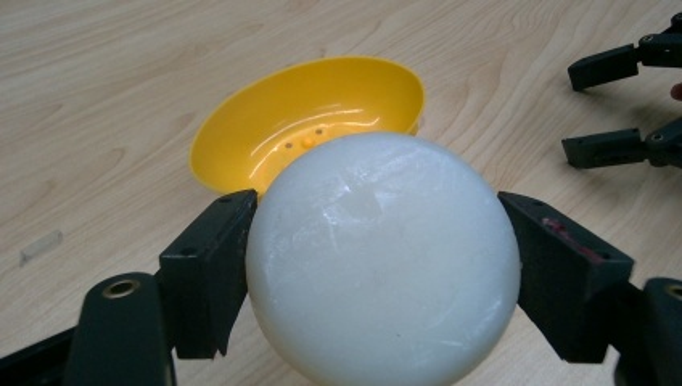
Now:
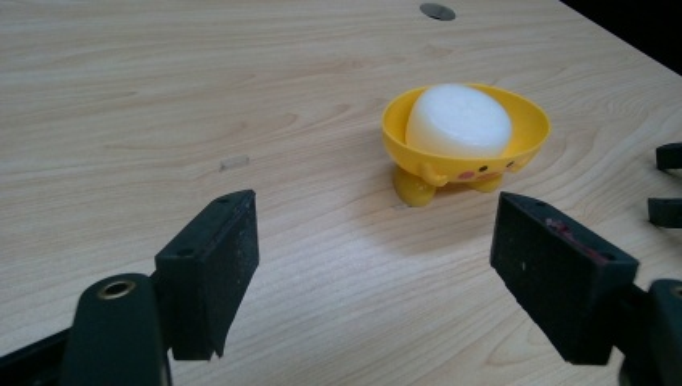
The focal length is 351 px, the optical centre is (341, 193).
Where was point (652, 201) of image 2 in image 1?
[566, 143]
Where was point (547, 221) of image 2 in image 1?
on the gripper
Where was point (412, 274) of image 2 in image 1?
hidden
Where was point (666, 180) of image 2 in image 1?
[584, 103]
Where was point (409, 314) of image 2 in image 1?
out of view
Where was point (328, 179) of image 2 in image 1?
[173, 230]
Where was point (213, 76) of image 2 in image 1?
[1, 122]
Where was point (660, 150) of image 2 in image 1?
[573, 69]
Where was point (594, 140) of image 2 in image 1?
[501, 73]
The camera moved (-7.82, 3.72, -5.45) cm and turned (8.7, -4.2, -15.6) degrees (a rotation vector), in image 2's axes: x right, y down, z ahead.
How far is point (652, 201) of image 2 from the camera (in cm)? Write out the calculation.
Match in image 1: (566, 143)
Lens distortion: small
Corrected for the turn = (566, 143) rotated by (-8.7, 4.2, 15.6) degrees = (603, 264)
Shift in y = 264 - 201 = 63 px
Pixels from centre = 264 - 193 = 71 px
Depth = (focal length × move down - pixels from centre × move ahead) / shift = (351 × 3.72 - 71 × (-5.45)) / 63 = (1305.72 - (-386.95)) / 63 = 1692.67 / 63 = 26.9 cm
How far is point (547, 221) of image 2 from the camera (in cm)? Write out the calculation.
Match in image 1: it moves with the camera, so can't triangulate
Depth ≈ 8.0 cm
